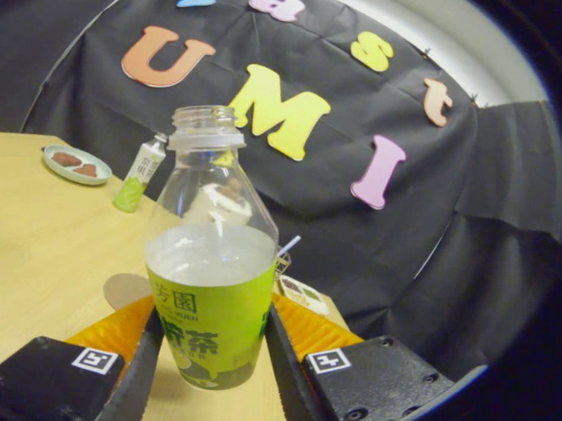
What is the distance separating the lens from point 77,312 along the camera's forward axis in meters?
0.17

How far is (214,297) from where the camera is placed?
0.297ft

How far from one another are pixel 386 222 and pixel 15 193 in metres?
1.12

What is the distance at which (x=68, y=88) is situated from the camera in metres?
0.52

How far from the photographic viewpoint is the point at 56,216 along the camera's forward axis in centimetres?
27.7

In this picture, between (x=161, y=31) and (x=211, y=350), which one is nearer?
(x=211, y=350)

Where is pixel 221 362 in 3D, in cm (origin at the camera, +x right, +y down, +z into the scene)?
(-2.6, 10.0, 10.7)

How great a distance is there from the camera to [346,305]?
2.945ft

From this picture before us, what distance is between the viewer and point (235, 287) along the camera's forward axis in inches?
3.69

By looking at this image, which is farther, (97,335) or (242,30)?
(242,30)

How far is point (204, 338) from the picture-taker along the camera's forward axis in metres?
0.10

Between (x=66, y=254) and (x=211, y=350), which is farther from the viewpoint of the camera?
(x=66, y=254)

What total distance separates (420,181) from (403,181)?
102 mm

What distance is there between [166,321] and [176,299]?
0.03 m

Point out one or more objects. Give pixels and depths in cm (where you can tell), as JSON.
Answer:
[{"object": "wooden table", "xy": [47, 239], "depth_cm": 21.9}, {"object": "straw", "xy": [288, 246]}, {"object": "small green-and-white bottle", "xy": [140, 177], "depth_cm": 46.4}, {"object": "uncapped clear bottle", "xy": [210, 262]}, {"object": "small plate", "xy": [75, 165], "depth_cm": 46.8}, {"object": "round tan coaster", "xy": [123, 288], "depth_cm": 26.6}]

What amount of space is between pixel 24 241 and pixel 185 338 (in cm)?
29.9

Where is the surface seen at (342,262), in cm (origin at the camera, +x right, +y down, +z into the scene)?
(24.8, 22.9, 89.2)

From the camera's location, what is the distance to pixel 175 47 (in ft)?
2.08
